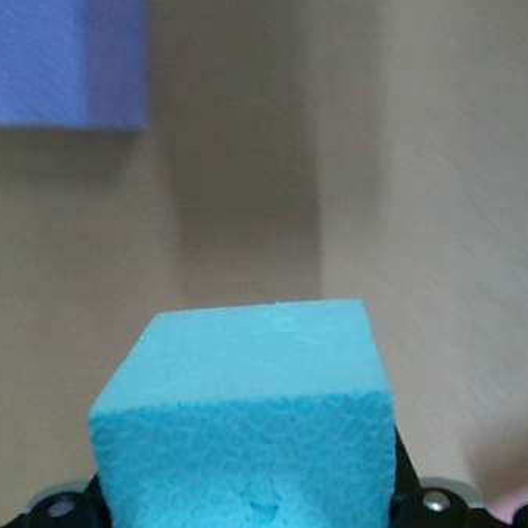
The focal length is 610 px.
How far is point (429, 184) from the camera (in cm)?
25.2
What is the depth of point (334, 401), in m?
0.115
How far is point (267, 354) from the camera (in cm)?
13.7
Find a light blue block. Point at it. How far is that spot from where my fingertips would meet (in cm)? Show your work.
Where the fingertips would meet: at (264, 441), depth: about 16.4 cm
Light blue block: at (243, 421), depth: about 11.6 cm
Ahead = object depth - fingertip depth = 11.6 - 16.4 = -4.8 cm
Right of the fingertips: about -0.1 cm
Down from the fingertips: about -2.1 cm
Distance = sqrt(ahead^2 + right^2 + down^2) = sqrt((-4.8)^2 + (-0.1)^2 + (-2.1)^2) = 5.2 cm
